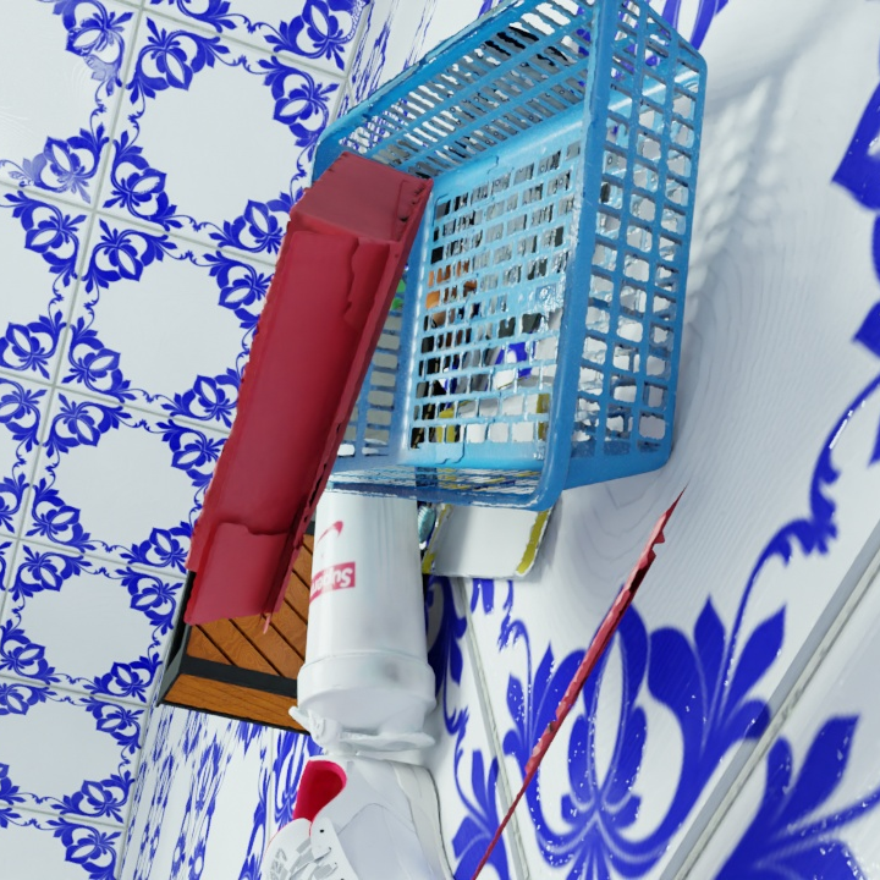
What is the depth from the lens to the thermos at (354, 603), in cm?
80.3
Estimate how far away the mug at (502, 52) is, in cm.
87.7
